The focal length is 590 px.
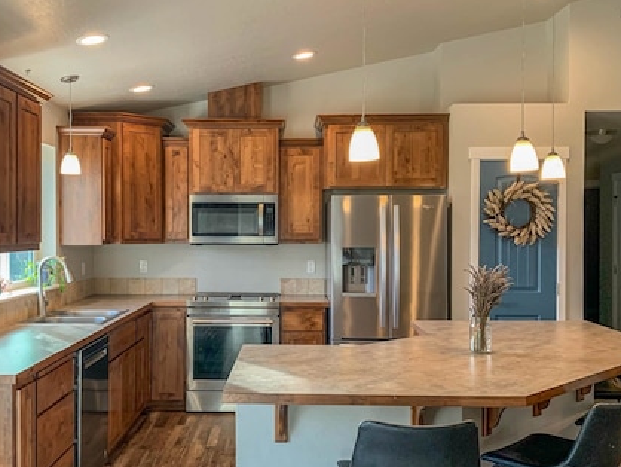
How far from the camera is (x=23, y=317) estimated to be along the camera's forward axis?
3755 mm

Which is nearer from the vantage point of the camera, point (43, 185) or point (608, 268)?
point (43, 185)

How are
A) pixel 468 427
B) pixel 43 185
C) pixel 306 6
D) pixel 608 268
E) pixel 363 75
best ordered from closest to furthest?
1. pixel 468 427
2. pixel 306 6
3. pixel 43 185
4. pixel 363 75
5. pixel 608 268

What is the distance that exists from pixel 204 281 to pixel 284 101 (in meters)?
1.84

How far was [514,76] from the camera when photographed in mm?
5192

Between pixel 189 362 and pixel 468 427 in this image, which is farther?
pixel 189 362

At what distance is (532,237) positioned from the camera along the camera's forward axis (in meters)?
4.85

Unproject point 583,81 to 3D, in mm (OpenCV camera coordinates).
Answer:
(2159, -1209, 4993)

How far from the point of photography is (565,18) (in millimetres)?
5061

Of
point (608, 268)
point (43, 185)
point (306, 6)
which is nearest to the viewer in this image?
point (306, 6)

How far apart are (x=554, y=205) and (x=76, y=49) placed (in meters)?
3.71

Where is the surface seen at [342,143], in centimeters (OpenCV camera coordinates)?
(26, -75, 501)

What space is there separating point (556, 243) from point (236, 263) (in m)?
2.72

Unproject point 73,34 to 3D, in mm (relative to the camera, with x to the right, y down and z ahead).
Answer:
(-1281, -1071, 3119)

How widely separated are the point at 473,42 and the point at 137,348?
3.75 metres

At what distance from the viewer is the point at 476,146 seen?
4.91 metres

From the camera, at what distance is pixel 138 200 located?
4.93 meters

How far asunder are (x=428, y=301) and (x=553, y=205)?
1244mm

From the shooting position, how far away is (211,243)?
16.3 feet

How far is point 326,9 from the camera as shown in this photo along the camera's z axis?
3.73 meters

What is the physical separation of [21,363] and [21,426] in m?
0.28

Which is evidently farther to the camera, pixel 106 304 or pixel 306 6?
pixel 106 304

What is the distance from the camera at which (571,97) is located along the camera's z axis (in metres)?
4.97
